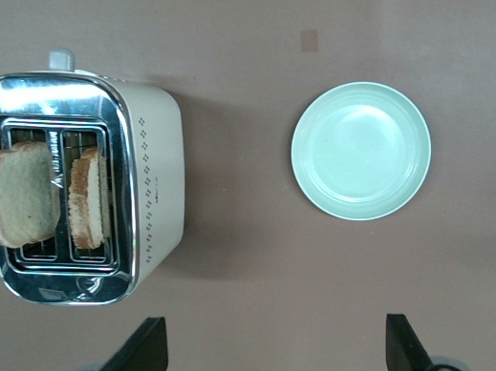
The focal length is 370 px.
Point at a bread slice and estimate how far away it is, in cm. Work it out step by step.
Position in the image: (26, 198)
Opposite edges: (26, 142), (26, 243)
Size in pixels = 243 - 142 = 101 px
Actual size: about 10.3 cm
Distance from the camera = focal length * actual size / size in pixels = 370 * 10.3 / 101 = 37.7 cm
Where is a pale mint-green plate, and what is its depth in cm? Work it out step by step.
Position in the image: (361, 141)
Opposite edges: (291, 151), (430, 151)
Size in pixels = 430 - 291 = 139 px
Actual size: about 19.8 cm
Distance from the camera = focal length * actual size / size in pixels = 370 * 19.8 / 139 = 52.7 cm
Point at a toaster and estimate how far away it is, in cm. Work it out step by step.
Position in the image: (75, 111)
Opposite edges: (88, 72), (88, 304)
Size in pixels = 304 - 72 = 232 px
Actual size: about 24.9 cm
Distance from the camera = focal length * actual size / size in pixels = 370 * 24.9 / 232 = 39.7 cm
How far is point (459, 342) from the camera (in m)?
0.610
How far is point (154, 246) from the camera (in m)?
0.441
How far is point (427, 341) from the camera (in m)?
0.610
